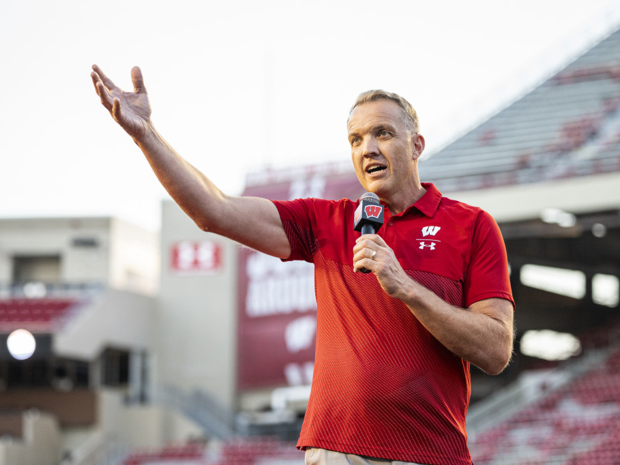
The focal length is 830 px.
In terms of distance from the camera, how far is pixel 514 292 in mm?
19955

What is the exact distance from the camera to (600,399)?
15469 mm

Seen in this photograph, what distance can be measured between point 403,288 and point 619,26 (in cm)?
2018

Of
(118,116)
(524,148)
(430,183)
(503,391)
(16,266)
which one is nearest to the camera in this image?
(118,116)

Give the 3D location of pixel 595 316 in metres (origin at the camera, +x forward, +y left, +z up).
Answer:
(21.28, -7.32, -2.14)

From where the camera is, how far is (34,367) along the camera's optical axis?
19816 millimetres

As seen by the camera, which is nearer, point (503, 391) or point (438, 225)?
point (438, 225)

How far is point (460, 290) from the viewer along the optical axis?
2.25m

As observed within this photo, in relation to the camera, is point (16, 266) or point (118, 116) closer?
point (118, 116)

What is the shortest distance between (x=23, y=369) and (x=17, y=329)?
290 cm

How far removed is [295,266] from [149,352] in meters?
4.83

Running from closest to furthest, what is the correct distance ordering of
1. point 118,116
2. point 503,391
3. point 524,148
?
point 118,116, point 524,148, point 503,391

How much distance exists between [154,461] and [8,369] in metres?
5.30

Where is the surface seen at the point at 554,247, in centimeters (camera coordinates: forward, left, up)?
(1864, -548, -33)

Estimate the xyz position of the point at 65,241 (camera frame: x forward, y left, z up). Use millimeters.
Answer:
(22957, 6753, -235)

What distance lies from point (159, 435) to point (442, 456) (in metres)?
18.4

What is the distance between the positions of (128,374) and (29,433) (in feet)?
11.9

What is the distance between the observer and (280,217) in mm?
2356

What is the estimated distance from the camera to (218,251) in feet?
68.1

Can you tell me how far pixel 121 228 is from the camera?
2386cm

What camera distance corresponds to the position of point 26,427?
1761 cm

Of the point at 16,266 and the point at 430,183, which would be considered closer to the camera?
the point at 430,183

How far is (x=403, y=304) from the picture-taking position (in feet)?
7.07
